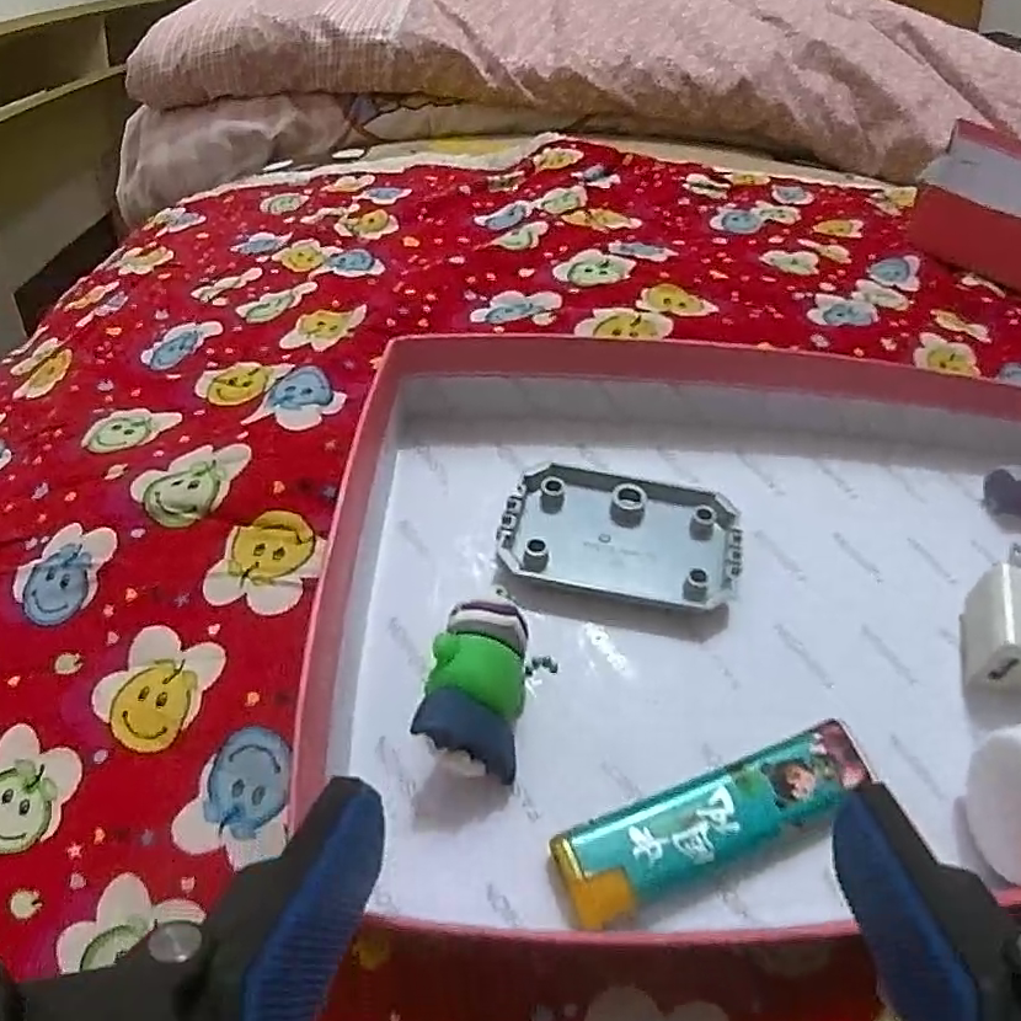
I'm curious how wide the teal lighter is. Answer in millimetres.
Approx. 22mm
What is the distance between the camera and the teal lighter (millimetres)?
Approx. 165mm
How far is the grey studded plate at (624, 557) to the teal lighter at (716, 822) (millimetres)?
Approx. 82mm
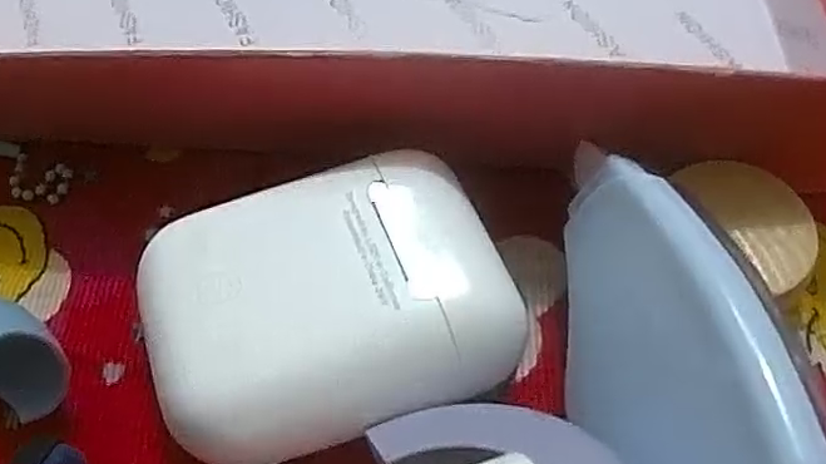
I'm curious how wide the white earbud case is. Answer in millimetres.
Approx. 53mm
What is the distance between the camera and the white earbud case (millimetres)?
Approx. 107mm
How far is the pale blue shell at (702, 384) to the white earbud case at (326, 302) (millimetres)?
Approx. 52mm
